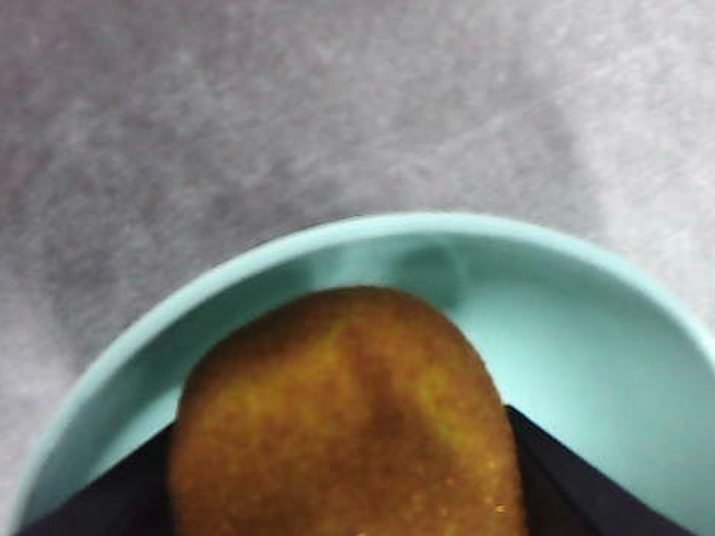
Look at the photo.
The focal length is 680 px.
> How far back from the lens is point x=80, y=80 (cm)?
13.7 centimeters.
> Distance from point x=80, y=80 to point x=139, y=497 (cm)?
8.6 centimeters.
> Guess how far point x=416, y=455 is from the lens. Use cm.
9.1 centimeters.
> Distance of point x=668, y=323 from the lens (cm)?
13.3 centimeters.
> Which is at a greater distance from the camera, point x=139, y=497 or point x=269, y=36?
Point x=269, y=36.
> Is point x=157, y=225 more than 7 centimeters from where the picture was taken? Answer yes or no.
Yes.
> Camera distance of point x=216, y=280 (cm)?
13.2 centimeters.
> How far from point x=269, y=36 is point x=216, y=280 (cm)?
5.1 centimeters.
